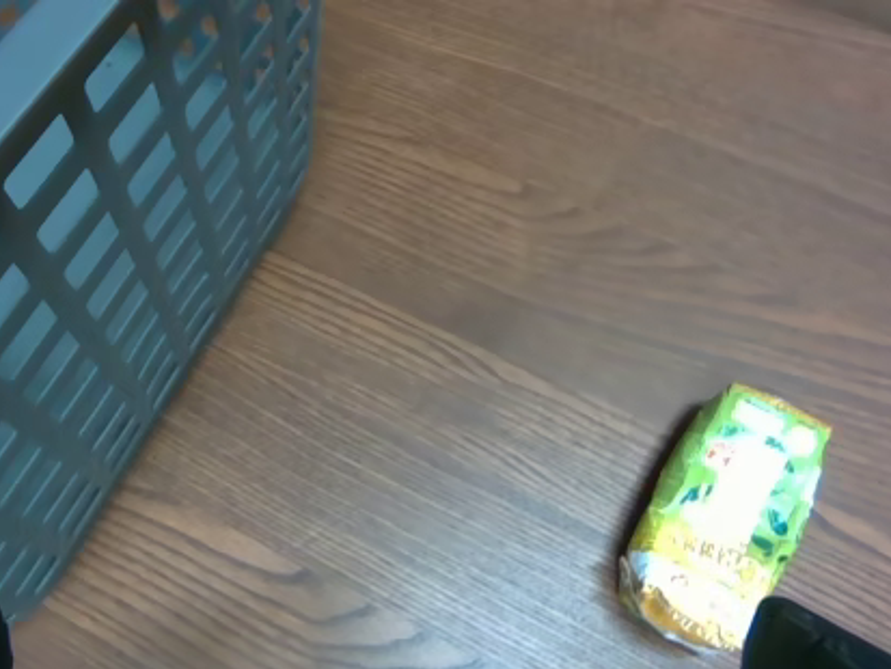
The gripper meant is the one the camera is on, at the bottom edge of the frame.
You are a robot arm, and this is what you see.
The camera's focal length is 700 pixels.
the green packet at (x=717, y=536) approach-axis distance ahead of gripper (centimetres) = 20.9
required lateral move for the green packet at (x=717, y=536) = right
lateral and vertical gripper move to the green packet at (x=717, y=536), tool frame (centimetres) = 17.6 to the right and 14.5 down
